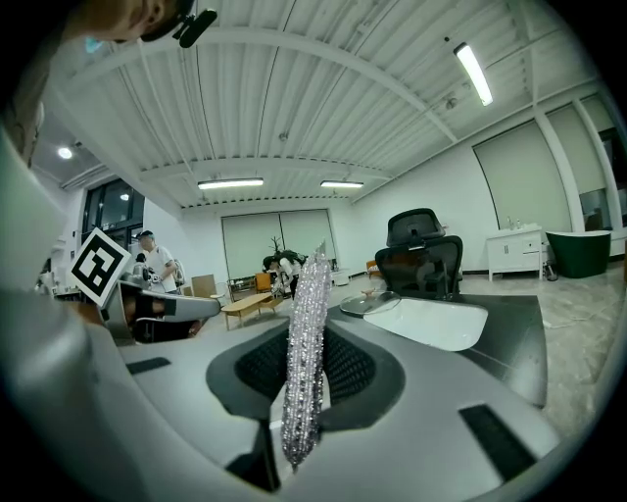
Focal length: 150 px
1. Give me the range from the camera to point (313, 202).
4.84 m
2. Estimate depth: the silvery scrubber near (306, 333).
0.08 m
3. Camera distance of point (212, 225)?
3.70 m
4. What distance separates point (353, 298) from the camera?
0.77 m
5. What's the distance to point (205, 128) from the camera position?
1.37 m
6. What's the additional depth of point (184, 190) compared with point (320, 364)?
2.49 m
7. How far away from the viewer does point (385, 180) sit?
3.74 m
